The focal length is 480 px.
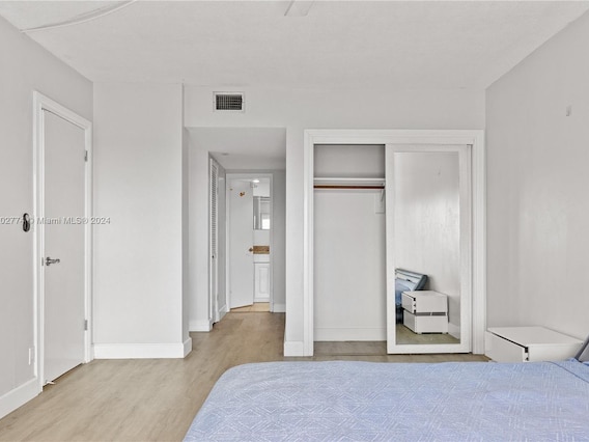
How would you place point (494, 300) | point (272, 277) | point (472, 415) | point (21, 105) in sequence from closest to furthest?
point (472, 415) → point (21, 105) → point (494, 300) → point (272, 277)

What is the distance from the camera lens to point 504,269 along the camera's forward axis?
409 centimetres

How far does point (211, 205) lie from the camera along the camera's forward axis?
597 centimetres

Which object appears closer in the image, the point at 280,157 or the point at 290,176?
the point at 290,176

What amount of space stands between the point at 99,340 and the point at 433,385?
3489mm

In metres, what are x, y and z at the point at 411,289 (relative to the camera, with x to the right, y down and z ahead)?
(1.13, 0.67, 4.58)

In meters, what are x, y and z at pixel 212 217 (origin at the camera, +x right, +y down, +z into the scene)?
(-1.04, -0.05, 6.05)

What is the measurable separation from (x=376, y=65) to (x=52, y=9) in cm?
243

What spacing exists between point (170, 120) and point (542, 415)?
3.89 metres

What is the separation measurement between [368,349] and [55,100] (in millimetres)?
3620

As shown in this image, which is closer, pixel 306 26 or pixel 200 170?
pixel 306 26

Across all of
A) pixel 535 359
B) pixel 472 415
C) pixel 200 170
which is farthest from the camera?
pixel 200 170

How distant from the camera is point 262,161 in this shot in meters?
6.55

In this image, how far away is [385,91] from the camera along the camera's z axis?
4.65m

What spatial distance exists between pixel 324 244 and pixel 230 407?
3427mm

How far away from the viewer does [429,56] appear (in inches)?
150

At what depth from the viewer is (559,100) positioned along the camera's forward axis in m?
3.23

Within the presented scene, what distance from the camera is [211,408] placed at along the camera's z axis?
6.06 feet

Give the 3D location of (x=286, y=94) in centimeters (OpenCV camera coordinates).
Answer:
(-8, -123, 466)

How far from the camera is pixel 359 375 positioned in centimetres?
219

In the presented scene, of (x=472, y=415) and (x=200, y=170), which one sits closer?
(x=472, y=415)

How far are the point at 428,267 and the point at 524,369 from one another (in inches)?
89.8

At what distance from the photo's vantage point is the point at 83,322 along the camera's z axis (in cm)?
435
